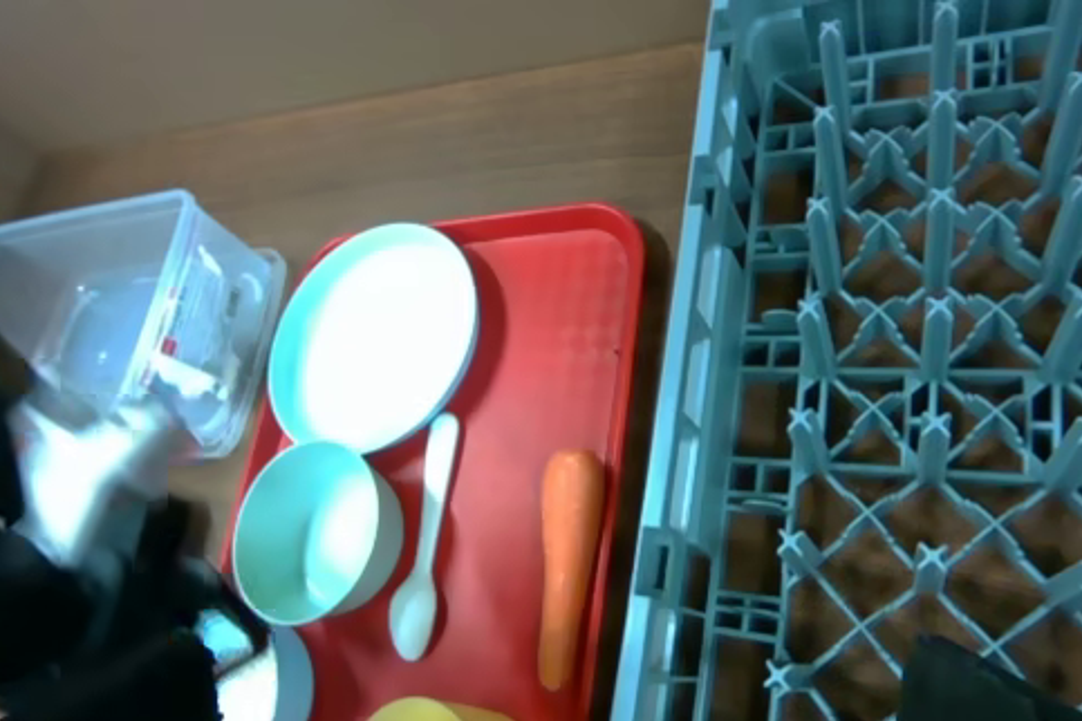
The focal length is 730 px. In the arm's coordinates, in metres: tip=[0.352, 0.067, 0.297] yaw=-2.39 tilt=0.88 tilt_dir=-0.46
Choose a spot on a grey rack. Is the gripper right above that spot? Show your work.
Grey rack: at (933, 377)
Spot straight below the gripper: (774, 681)
Error right in the image ≈ 0.083 m
Error up in the image ≈ 0.141 m
Image right, in the arm's axes = (cos(yaw), sin(yaw)) = (cos(-2.39), sin(-2.39)) = (-0.731, -0.683)
Image up, in the arm's axes = (-sin(yaw), cos(yaw)) = (0.683, -0.731)
Move = error right · image right + error up · image up = 0.083 · (-0.731, -0.683) + 0.141 · (0.683, -0.731) = (0.036, -0.160) m
Target = tip + move = (0.352, 0.067) + (0.036, -0.160) = (0.388, -0.093) m
Distance to move = √(0.036² + (-0.160)²) = 0.164 m
Lined up (within 0.02 m)? 0.164 ≥ 0.02, so no
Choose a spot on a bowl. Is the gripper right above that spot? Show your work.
Bowl: at (321, 513)
Spot straight below the gripper: (774, 681)
Error right in the image ≈ -0.300 m
Error up in the image ≈ 0.107 m
Image right, in the arm's axes = (cos(yaw), sin(yaw)) = (cos(-2.39), sin(-2.39)) = (-0.731, -0.683)
Image up, in the arm's axes = (-sin(yaw), cos(yaw)) = (0.683, -0.731)
Move = error right · image right + error up · image up = -0.300 · (-0.731, -0.683) + 0.107 · (0.683, -0.731) = (0.292, 0.127) m
Target = tip + move = (0.352, 0.067) + (0.292, 0.127) = (0.644, 0.194) m
Distance to move = √(0.292² + 0.127²) = 0.318 m
Lined up (within 0.02 m)? 0.318 ≥ 0.02, so no
